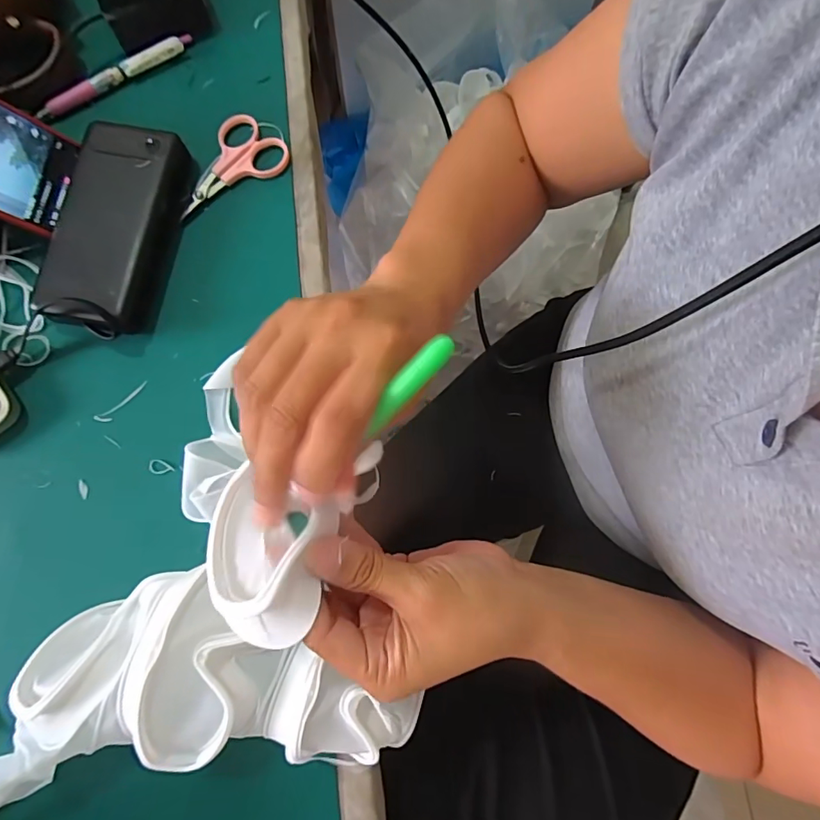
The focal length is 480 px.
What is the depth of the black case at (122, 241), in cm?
34.7
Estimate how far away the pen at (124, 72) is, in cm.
38.1
